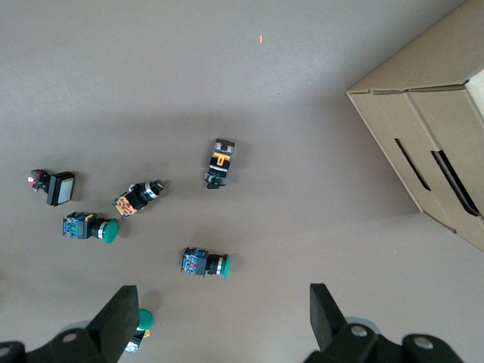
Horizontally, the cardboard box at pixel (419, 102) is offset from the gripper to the right.
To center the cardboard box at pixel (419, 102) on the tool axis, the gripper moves 6.8 inches right and 4.7 inches up.
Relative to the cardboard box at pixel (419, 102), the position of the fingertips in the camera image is lower.
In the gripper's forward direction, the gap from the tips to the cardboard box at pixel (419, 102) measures 4.5 inches.
